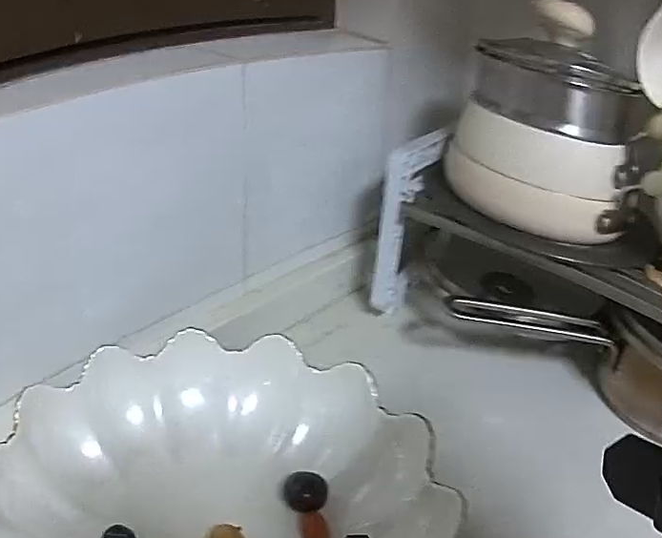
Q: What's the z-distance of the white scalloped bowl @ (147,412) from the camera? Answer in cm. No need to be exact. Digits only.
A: 38
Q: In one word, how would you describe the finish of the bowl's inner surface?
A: Glossy
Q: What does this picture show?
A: It shows a kitchen counter with a pale bowl holding a few small items, next to a rack of pots and pans.
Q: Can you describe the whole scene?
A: A large pale bowl with a wavy rim sits on a light counter in front of a tiled wall, with a few small dark, orange and tan items inside it. In the corner, a small rack has cream-coloured cookware with a glass lid stacked on top. More cookware with a metal handle is stored beneath the rack.
